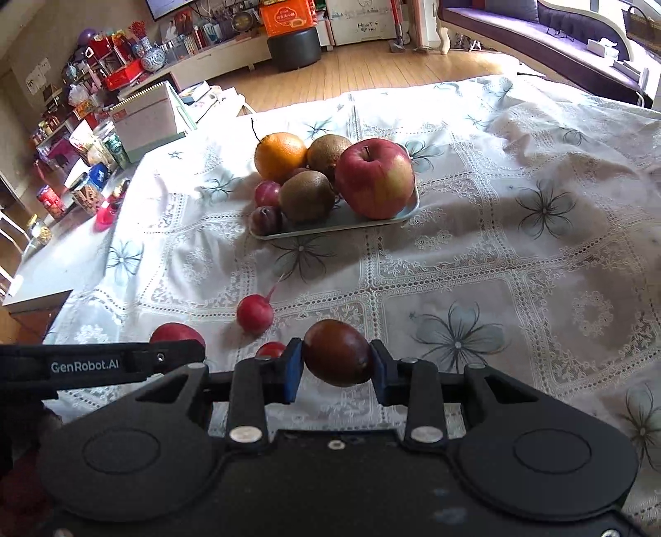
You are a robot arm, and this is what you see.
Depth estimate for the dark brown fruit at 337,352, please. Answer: 0.125 metres from the camera.
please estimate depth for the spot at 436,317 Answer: The camera is 0.255 metres from the spot at 436,317.
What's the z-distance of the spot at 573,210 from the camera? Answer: 0.258 metres.
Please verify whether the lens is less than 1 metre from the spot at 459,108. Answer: Yes
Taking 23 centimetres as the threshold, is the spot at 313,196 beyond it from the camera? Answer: Yes
